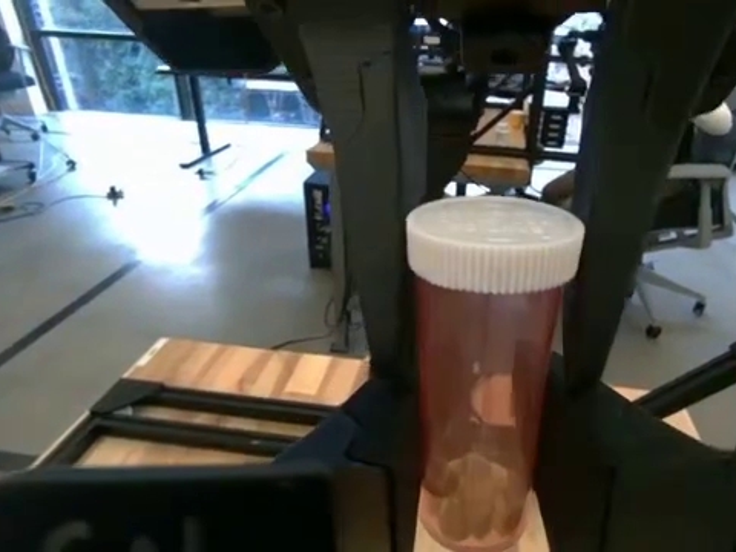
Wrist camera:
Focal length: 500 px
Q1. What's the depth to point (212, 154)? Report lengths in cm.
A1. I'd estimate 449.7 cm.

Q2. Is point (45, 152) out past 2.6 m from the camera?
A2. yes

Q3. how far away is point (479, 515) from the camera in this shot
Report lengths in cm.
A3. Around 8.5 cm.

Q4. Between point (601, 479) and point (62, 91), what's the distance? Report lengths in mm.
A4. Roughly 6026 mm.

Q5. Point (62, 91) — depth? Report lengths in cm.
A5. Roughly 502.6 cm from the viewpoint.

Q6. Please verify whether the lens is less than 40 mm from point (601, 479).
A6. no

